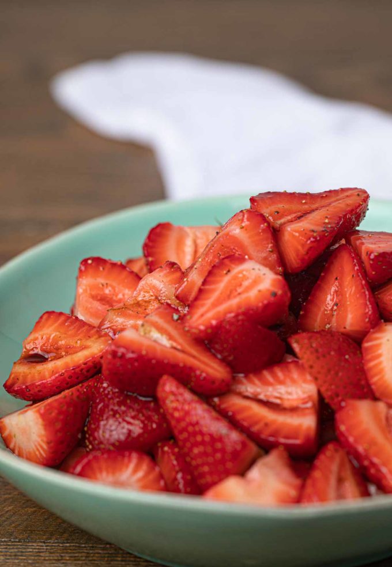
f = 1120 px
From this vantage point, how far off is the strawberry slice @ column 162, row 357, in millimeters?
roughly 317 mm

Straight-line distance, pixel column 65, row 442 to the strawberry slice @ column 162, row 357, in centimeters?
roughly 4.1 cm

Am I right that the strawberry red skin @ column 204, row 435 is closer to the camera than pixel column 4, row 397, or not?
yes

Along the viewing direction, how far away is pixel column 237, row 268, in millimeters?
roughly 330 mm

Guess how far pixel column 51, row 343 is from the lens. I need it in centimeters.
roughly 36.9 cm

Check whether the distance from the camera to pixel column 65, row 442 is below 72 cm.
yes

